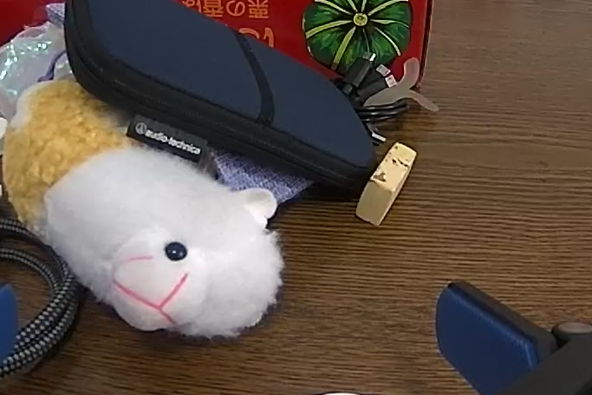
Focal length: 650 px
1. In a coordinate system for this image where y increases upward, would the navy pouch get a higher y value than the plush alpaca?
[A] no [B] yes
B
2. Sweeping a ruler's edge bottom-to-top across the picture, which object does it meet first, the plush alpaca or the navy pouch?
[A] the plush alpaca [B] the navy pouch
A
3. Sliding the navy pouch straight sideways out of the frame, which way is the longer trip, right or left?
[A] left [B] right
B
